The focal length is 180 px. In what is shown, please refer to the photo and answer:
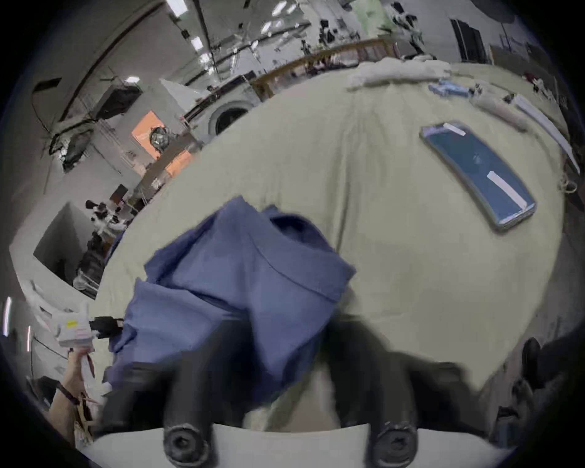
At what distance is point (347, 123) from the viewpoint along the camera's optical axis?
24.0 cm

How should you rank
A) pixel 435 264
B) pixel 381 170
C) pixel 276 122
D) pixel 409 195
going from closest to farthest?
pixel 435 264 < pixel 409 195 < pixel 381 170 < pixel 276 122

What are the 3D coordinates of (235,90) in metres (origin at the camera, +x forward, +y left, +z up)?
(1.025, 0.447, 1.127)

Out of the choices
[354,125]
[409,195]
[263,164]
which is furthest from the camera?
[263,164]

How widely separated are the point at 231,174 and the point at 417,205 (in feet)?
1.06

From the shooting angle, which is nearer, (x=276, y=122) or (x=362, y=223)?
(x=362, y=223)

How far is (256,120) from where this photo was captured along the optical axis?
0.54 m

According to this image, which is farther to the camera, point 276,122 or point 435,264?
point 276,122

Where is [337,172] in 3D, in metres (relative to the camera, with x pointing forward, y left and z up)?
(0.189, -0.051, 0.070)

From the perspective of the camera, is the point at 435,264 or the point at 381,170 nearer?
the point at 435,264

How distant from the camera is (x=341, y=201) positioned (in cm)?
16.5

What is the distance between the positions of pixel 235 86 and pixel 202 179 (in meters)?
1.19

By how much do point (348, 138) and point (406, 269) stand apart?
0.19 m

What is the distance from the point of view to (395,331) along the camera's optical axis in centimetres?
8.9

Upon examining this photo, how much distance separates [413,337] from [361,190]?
0.13 meters

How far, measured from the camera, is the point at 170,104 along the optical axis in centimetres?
373.0

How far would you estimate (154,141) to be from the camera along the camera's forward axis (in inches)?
47.14

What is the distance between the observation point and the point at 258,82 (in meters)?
1.06

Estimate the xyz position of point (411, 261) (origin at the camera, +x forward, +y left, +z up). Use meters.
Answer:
(0.107, -0.085, -0.020)

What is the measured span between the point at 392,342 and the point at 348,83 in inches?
21.24

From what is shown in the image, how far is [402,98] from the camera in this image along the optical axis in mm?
221

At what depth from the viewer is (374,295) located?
0.11m

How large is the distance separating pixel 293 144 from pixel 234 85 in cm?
131.9
